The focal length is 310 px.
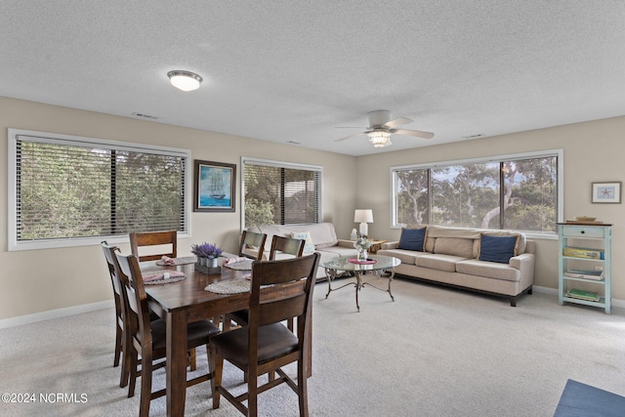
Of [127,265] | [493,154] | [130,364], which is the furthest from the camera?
[493,154]

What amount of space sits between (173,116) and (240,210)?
1.74 metres

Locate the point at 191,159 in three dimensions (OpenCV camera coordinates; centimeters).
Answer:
(-175, -71, 454)

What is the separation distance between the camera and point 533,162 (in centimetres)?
470

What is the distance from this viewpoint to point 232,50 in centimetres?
226

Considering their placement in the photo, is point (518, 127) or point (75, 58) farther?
point (518, 127)

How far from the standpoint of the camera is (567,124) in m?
4.26

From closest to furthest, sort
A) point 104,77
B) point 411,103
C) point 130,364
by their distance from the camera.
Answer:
point 130,364
point 104,77
point 411,103

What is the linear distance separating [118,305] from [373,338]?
86.7 inches

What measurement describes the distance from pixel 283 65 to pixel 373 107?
136 cm

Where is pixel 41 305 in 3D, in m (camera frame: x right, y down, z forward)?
(-2.97, 1.06, 3.43)

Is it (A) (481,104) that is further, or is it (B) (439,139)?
(B) (439,139)

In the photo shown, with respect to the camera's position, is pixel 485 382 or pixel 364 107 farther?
pixel 364 107

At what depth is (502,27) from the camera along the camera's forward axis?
77.4 inches

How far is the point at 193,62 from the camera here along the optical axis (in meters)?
2.46

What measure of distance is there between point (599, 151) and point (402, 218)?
312 centimetres

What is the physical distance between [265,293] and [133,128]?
11.3 ft

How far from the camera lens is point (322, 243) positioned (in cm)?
592

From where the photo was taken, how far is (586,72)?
8.56ft

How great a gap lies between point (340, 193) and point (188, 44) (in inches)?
192

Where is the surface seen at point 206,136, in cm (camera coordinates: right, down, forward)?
(-159, -109, 471)

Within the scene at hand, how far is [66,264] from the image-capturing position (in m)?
3.57

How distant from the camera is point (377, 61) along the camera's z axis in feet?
7.95
